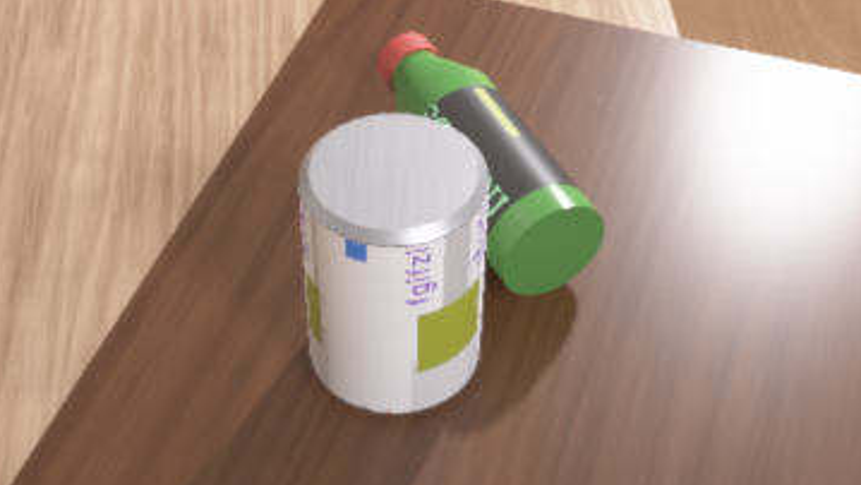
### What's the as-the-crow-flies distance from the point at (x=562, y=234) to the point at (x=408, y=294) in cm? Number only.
11.0

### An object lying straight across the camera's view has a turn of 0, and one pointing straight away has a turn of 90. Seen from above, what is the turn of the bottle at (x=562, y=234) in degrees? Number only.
63

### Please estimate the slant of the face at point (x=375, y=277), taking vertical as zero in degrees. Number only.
0

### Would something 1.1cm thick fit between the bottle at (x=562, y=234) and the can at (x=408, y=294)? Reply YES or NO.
YES

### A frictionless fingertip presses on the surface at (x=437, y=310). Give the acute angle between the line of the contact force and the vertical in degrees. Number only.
90

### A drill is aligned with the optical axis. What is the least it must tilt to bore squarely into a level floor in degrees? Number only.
44

